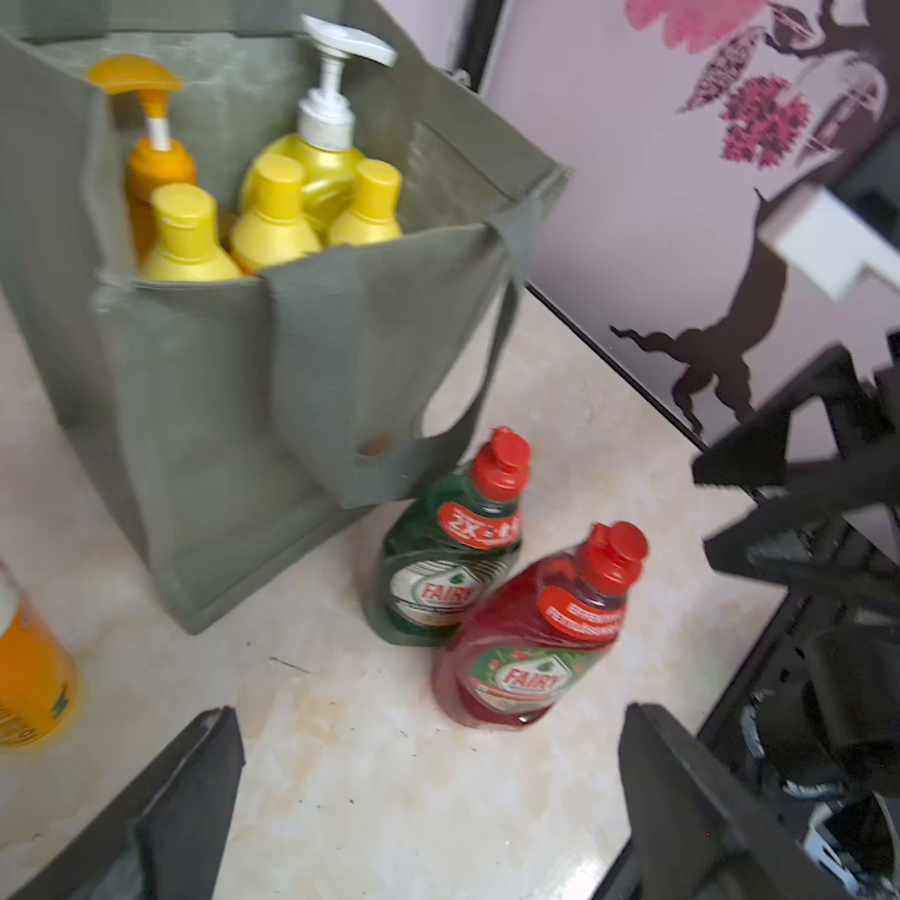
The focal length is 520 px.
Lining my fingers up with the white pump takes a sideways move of 7 cm left.
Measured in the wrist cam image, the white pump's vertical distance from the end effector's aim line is 12 cm up.
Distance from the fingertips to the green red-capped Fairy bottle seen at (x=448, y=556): 21 cm.
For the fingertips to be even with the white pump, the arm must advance 34 cm.
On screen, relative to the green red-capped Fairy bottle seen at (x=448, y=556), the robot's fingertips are lower.
